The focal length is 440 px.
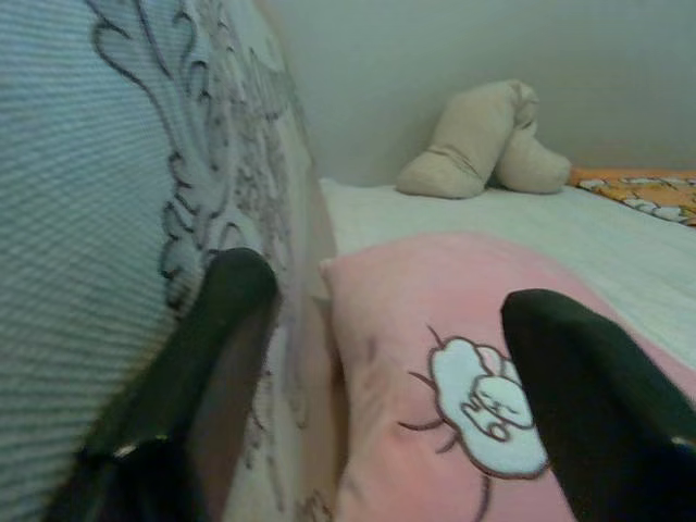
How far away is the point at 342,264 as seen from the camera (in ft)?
1.478

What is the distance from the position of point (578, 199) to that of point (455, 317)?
107.9 cm

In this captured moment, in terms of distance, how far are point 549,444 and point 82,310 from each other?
0.084 metres

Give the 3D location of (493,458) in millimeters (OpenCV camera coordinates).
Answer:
(68, 93, 212)

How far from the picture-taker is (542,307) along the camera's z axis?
9.0cm

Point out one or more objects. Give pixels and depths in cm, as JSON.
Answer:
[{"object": "pillow", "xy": [457, 359], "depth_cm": 25.5}]

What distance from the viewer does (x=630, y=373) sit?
0.214 feet

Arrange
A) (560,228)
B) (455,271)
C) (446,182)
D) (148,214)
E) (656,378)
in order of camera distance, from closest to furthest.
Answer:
1. (656,378)
2. (148,214)
3. (455,271)
4. (560,228)
5. (446,182)

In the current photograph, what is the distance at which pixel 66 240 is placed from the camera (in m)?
0.066

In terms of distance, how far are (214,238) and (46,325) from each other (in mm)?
60

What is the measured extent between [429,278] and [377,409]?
13.0 centimetres

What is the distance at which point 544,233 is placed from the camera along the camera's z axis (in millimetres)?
913

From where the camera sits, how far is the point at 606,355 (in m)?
0.070

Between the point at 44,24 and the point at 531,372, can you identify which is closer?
the point at 44,24

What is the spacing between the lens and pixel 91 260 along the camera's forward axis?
70 millimetres

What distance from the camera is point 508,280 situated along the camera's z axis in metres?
0.347

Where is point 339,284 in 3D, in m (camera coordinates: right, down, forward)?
(-0.010, 0.019, 0.408)

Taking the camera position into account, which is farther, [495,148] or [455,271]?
[495,148]
